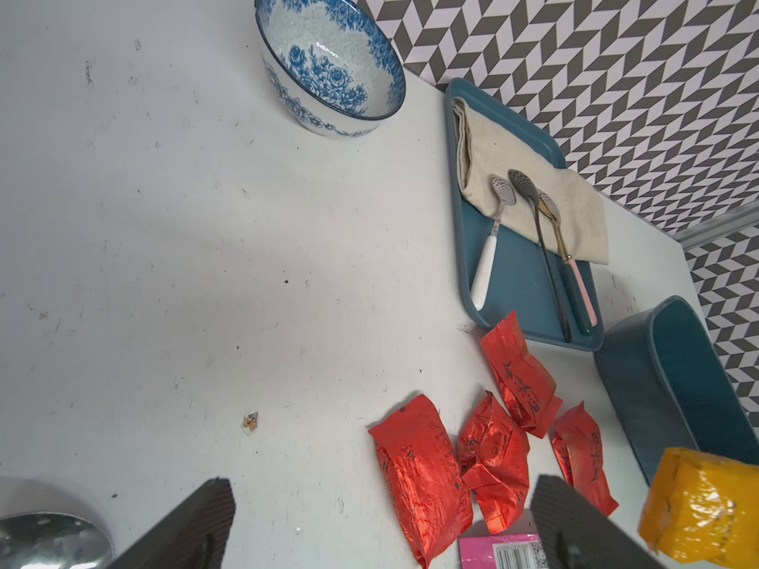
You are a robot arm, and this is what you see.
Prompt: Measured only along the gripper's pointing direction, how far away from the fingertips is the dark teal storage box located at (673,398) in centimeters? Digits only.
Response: 18.7

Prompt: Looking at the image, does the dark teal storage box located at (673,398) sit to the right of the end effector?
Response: Yes.

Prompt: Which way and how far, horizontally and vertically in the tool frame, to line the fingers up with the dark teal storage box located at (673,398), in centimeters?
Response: 33.2 right; 15.1 down

